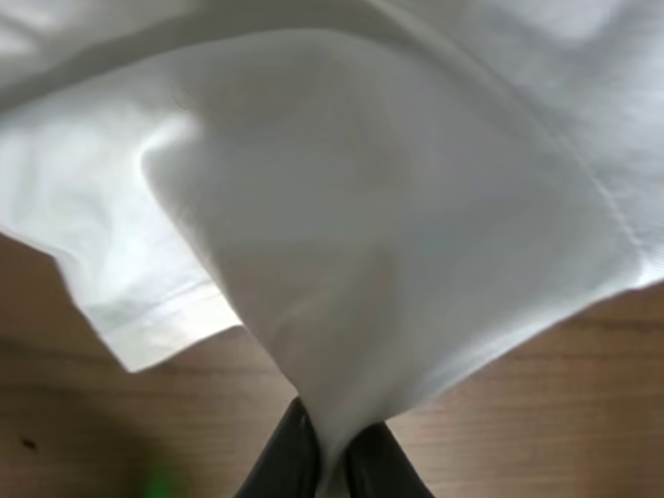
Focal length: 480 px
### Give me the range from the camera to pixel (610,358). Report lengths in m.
The range from the camera to pixel (610,358) is 0.193 m.

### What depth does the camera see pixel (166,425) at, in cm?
Pixel (166,425) is at a depth of 19.8 cm.

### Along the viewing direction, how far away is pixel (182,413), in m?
The camera sees pixel (182,413) at a depth of 0.196 m.

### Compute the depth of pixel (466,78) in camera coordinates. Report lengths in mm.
Along the camera's viewing axis, pixel (466,78) is 146 mm out.

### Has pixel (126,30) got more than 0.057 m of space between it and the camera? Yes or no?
Yes

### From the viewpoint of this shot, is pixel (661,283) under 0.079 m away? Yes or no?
No

